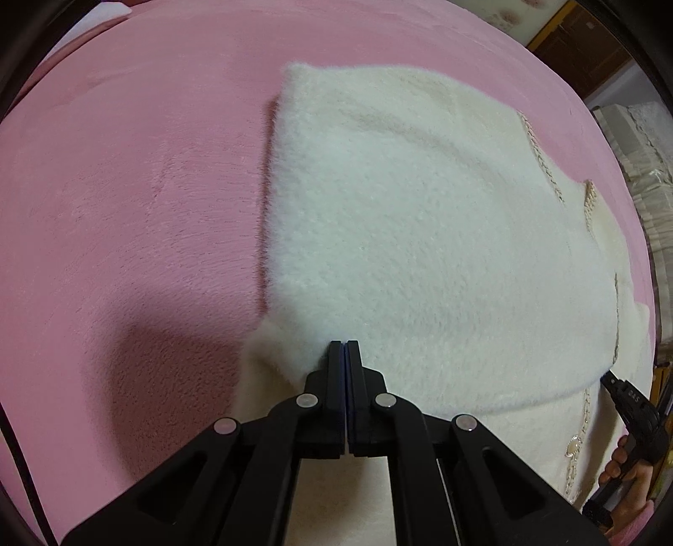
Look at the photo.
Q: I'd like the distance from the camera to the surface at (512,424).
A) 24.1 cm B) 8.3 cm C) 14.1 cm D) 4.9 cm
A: C
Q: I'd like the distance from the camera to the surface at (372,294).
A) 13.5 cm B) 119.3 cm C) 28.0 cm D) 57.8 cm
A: A
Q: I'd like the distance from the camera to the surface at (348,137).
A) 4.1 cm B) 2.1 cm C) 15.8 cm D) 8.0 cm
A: C
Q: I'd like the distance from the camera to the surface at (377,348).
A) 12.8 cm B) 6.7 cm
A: A
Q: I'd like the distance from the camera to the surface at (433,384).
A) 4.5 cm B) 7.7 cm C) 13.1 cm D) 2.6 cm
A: C
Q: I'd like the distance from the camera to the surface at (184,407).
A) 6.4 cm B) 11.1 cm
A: B
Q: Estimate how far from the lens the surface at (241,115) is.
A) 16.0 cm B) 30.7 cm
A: A
